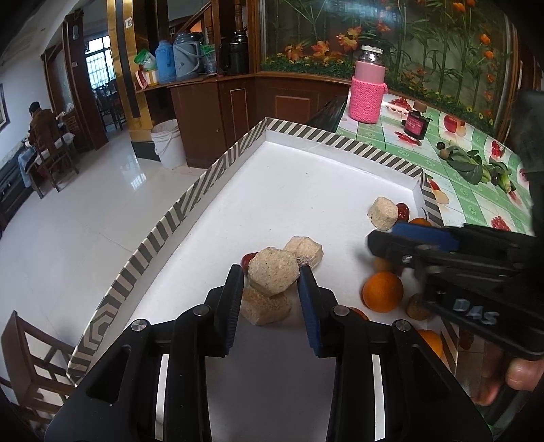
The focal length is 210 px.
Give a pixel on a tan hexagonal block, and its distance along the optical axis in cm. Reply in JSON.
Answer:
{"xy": [273, 277], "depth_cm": 11.2}

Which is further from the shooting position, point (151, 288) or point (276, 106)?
point (276, 106)

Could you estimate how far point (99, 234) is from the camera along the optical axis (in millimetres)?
1165

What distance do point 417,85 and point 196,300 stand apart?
1.491 m

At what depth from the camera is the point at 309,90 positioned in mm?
1082

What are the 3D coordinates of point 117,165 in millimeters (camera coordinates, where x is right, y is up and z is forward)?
(-1702, 642, 1830)

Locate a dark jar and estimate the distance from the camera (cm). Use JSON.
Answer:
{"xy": [416, 122], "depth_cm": 35.7}

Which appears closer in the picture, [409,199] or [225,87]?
[409,199]

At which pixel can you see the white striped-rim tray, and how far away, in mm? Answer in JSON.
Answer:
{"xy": [190, 203], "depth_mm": 158}

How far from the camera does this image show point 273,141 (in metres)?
0.271

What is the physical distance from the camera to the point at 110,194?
1.469 m

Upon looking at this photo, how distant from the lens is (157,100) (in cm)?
143.7

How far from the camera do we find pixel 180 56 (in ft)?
3.110

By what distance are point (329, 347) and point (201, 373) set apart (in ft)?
0.155

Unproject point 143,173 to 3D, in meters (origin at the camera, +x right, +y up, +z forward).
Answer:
(-1.154, 0.446, 1.643)

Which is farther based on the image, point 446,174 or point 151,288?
point 446,174

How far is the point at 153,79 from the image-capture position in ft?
3.827

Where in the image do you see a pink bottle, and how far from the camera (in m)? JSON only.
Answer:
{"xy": [368, 91], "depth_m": 0.351}

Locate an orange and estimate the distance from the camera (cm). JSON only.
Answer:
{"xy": [382, 292], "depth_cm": 12.3}

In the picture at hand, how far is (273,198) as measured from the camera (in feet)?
0.673

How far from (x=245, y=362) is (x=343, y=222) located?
0.483 ft

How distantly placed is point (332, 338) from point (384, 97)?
0.662 meters
